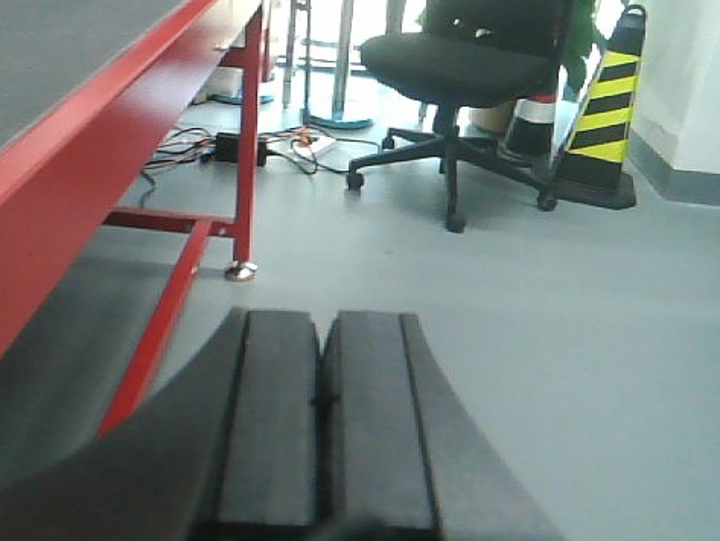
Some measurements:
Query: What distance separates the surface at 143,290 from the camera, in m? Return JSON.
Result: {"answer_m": 1.732}
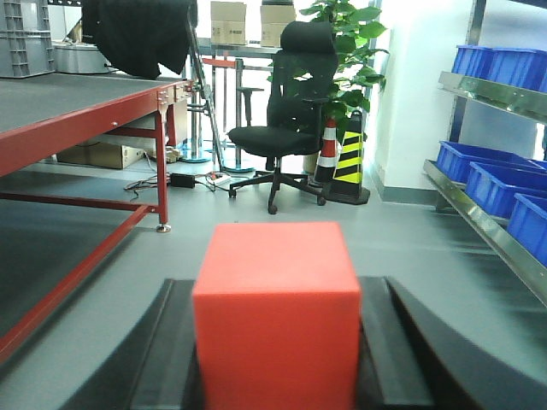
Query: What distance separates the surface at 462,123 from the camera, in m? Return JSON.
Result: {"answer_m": 2.656}
